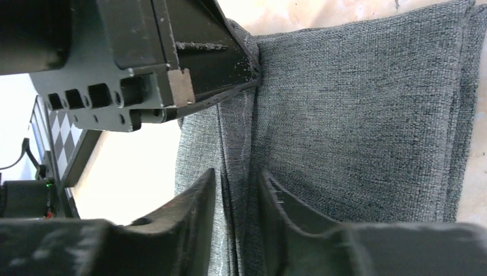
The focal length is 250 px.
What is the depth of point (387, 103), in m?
0.11
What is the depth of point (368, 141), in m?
0.12
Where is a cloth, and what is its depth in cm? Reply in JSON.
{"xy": [352, 123], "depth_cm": 12.4}
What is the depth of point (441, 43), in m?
0.10
